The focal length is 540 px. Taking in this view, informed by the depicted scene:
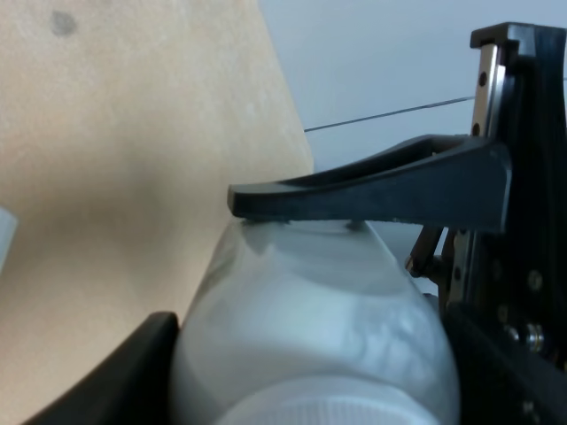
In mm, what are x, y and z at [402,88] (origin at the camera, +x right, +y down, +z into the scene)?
(152, -152, 685)

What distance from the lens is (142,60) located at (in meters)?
0.40

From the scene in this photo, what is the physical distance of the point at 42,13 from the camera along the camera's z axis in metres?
0.32

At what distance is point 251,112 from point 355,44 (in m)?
0.21

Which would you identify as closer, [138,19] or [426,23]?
[138,19]

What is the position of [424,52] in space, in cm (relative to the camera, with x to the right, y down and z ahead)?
(17.1, -18.7, 65.0)

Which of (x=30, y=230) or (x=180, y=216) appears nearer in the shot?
(x=30, y=230)

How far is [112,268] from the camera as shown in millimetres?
347

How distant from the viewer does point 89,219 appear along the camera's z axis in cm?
33.5

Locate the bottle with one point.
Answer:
(310, 328)

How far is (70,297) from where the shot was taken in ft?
1.04

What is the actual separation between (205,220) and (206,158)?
0.174ft

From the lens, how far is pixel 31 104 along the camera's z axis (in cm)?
31.0

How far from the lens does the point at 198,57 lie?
0.46 metres

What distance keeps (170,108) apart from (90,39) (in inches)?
3.16

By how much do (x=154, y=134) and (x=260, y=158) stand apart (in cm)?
15.1

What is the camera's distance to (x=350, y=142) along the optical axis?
757mm

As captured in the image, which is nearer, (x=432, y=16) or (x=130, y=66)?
(x=130, y=66)
